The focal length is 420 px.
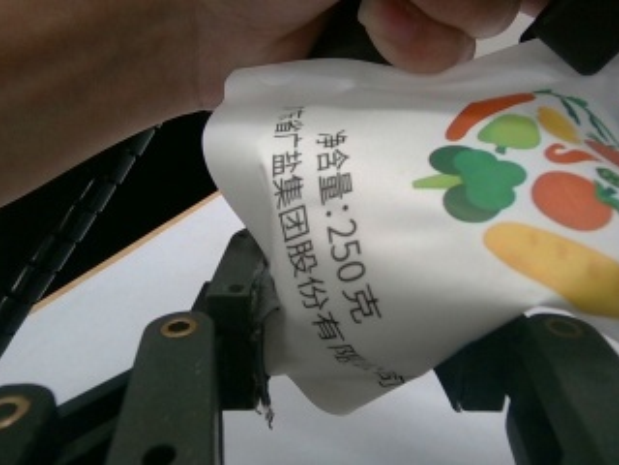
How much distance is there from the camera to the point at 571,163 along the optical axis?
0.08m

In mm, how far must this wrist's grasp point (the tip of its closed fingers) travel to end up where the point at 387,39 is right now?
69

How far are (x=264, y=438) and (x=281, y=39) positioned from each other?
0.607 feet

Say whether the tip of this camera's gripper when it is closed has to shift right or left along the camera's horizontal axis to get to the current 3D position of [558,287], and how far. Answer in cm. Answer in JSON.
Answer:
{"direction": "right", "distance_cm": 3.3}

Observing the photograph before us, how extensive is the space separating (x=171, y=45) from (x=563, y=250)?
13.2 cm

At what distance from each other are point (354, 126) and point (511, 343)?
0.161ft

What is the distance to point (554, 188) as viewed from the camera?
76 mm

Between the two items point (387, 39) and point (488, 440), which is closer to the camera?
point (387, 39)

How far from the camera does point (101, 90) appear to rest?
139 millimetres

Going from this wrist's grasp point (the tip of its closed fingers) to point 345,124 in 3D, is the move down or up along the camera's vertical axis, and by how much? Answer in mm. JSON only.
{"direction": "up", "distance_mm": 28}

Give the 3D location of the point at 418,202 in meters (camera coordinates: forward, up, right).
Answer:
(0.075, 0.005, 0.019)

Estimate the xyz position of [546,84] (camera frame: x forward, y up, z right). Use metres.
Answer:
(0.114, 0.040, 0.065)

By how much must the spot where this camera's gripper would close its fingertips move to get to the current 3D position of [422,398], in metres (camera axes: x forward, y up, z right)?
(0.103, -0.079, 0.050)

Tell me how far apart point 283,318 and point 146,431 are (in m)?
0.04

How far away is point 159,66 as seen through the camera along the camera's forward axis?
14.4 centimetres

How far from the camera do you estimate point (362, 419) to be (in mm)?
212

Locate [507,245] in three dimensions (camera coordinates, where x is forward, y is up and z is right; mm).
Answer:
(72, -2, 34)

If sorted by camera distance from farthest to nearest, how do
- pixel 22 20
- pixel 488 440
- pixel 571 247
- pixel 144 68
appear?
pixel 488 440
pixel 144 68
pixel 22 20
pixel 571 247

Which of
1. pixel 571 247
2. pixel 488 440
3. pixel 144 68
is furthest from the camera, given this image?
pixel 488 440

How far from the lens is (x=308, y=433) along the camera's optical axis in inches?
8.34

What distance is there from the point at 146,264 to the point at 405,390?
277mm

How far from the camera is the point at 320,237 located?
3.02 inches

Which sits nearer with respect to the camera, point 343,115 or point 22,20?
point 343,115

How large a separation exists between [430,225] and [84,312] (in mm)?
351

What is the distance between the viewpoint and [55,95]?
131mm

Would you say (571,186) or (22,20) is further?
(22,20)

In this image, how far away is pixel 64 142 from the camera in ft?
0.46
